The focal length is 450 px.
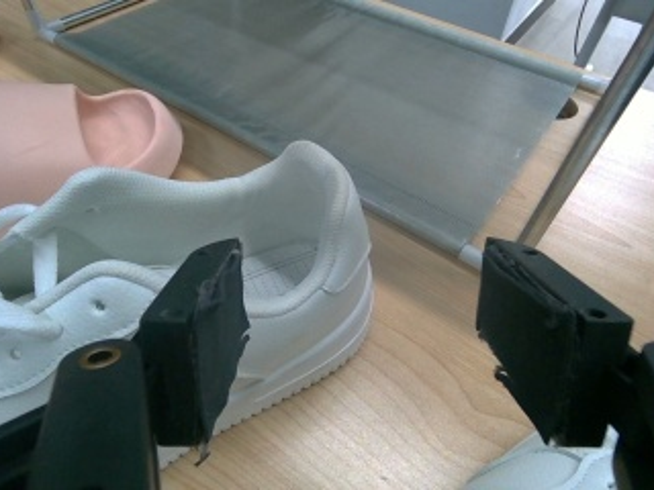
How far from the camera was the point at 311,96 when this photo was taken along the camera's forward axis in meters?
0.378

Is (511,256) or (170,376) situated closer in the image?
(170,376)

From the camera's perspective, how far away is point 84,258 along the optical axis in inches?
7.13

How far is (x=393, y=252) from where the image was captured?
27.7 centimetres

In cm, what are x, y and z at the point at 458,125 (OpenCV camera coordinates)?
(10.6, -9.7, 35.9)

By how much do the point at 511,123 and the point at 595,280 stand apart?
153 mm

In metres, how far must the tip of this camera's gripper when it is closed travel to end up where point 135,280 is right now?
0.073

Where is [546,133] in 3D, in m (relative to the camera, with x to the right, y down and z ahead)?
(0.178, -0.090, 0.358)

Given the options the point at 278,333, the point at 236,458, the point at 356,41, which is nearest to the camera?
the point at 278,333

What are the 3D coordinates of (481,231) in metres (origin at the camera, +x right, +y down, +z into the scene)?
(0.100, -0.009, 0.289)

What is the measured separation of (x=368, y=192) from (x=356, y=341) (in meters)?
0.119

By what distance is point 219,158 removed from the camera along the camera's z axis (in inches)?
12.88

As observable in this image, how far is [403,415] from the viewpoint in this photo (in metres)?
0.214

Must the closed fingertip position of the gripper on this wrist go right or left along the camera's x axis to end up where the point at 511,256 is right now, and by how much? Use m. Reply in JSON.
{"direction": "right", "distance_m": 0.030}

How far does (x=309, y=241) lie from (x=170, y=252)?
67 millimetres

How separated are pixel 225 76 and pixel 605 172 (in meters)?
0.321

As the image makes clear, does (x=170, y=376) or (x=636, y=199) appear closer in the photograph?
(x=170, y=376)

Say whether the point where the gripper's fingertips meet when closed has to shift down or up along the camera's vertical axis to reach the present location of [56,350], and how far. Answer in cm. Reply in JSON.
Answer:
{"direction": "down", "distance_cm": 2.7}

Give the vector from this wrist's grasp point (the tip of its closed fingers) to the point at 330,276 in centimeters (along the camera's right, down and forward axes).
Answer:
(-0.7, 0.6, 5.9)

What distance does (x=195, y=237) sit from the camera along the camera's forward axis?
20.7 centimetres

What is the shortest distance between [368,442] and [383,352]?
4.6 cm

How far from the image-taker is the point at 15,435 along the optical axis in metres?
0.061

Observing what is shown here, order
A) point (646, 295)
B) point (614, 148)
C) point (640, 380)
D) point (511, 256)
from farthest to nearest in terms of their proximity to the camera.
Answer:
point (614, 148) → point (646, 295) → point (511, 256) → point (640, 380)

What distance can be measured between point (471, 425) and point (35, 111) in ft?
0.957

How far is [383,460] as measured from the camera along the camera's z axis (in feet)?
0.661

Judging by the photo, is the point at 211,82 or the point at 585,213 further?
the point at 211,82

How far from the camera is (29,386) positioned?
14.0 centimetres
